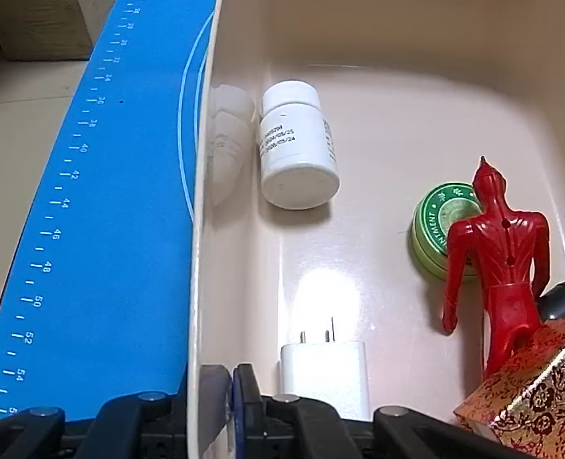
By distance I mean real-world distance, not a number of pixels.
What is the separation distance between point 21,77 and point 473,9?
1.000 metres

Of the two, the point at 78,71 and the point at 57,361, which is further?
the point at 78,71

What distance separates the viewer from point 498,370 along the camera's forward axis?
18.8 cm

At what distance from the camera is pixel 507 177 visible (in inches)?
10.90

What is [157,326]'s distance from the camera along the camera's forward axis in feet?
0.748

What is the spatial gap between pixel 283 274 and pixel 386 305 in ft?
0.172

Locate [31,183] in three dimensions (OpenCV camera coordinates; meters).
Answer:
(-0.450, -0.088, 0.817)

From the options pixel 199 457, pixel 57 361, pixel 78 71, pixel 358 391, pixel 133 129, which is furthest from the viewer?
pixel 78 71

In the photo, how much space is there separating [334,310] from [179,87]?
0.175 metres

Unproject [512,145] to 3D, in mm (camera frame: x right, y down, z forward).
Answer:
(147, -54, 290)

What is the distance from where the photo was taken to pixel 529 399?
15.5 cm

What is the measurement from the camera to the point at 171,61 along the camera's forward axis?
0.321 m

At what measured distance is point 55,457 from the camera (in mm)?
76

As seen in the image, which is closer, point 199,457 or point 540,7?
point 199,457

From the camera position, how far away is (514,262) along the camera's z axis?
7.99 inches

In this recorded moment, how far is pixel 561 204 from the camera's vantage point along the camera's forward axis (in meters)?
0.265

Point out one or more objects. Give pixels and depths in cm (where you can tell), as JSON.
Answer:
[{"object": "white pill bottle", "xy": [297, 147], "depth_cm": 23.5}, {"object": "green tin", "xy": [444, 221]}, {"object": "red-gold box", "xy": [554, 407], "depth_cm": 15.4}, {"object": "white charger", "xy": [324, 371], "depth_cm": 19.4}]

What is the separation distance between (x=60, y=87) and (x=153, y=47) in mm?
737
